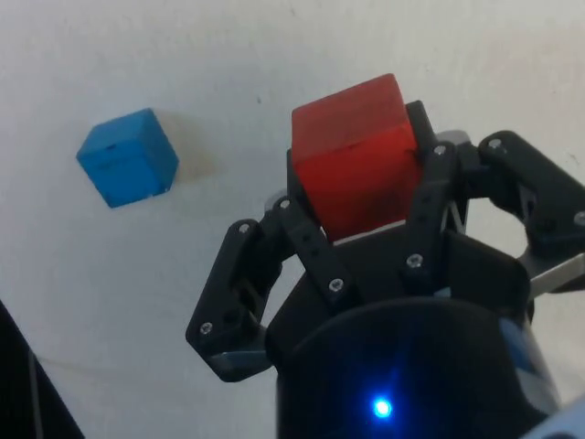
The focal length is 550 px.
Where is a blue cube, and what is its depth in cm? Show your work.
Location: (127, 158)
Opposite edges: (90, 180), (167, 138)
Span in pixels = sqrt((167 - 90)**2 + (180 - 138)**2) = 88 px
Physical span ~ 6.8 cm
Distance = focal length * physical span / span in pixels = 550 * 6.8 / 88 = 42.5 cm
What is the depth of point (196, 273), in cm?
53.0
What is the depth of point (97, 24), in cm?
39.6
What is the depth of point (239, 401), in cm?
64.3
